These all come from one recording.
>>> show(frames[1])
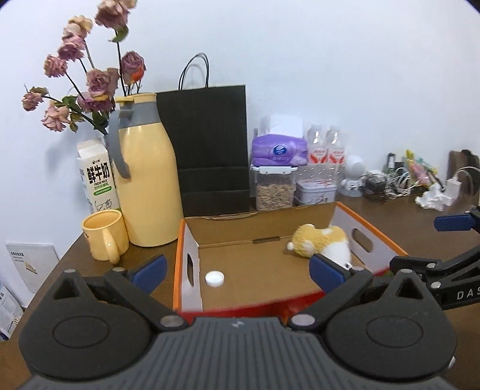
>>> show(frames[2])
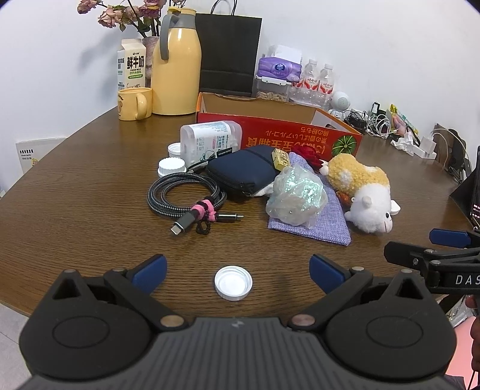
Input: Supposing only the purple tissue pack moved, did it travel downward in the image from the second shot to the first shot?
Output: yes
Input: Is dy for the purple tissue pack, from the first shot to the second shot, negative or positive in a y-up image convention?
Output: positive
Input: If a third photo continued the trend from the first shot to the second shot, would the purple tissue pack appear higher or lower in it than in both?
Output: higher
